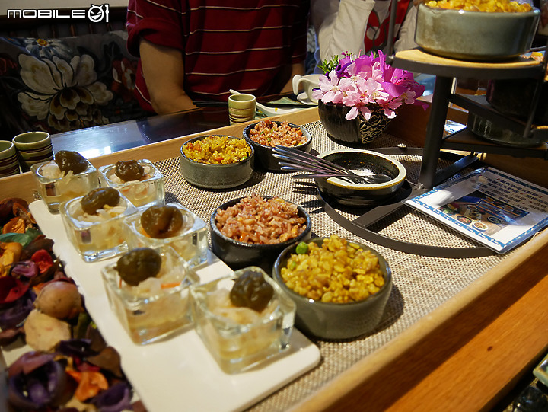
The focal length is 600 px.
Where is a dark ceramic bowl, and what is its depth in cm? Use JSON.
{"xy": [476, 33], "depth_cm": 48.6}
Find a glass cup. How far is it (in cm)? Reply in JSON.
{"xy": [241, 324], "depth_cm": 41.1}
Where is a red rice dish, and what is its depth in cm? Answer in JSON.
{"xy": [260, 221], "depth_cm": 52.9}
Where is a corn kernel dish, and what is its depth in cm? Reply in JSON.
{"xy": [335, 285], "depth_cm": 44.7}
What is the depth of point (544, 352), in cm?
50.1
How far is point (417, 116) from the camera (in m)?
0.768
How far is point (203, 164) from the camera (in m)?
0.623
